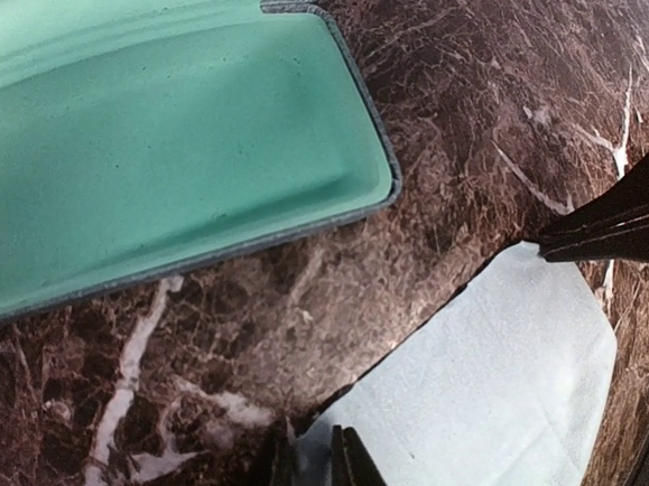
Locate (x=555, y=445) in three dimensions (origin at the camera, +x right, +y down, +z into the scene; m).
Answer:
(0.092, 0.079, 0.119)

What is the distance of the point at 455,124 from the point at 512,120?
3.2 centimetres

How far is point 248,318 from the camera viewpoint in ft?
0.324

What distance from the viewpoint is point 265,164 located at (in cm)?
10.4

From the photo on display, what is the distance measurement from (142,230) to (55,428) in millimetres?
62

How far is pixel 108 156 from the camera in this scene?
0.092 metres

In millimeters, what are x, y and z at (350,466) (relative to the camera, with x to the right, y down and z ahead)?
(6, 47, 72)

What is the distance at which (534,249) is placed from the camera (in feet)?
0.423

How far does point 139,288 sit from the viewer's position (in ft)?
0.302

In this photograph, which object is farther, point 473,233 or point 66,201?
point 473,233

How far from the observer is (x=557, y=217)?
13.7 cm

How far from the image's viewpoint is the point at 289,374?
0.326 feet

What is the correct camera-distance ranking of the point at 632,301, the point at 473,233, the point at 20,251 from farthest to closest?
the point at 632,301, the point at 473,233, the point at 20,251

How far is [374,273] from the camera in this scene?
0.364 ft

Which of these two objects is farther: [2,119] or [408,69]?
[408,69]

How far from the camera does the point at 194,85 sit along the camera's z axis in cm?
10.2

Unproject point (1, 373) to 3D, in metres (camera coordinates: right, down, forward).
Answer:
(-0.089, 0.037, 0.076)

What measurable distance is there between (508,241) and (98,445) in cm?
14.5

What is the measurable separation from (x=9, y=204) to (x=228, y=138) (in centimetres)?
6.7

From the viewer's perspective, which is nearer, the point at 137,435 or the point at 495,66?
the point at 137,435

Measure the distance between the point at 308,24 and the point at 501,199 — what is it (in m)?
0.089

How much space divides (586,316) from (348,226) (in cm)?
11.0

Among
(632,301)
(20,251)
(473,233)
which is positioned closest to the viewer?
(20,251)
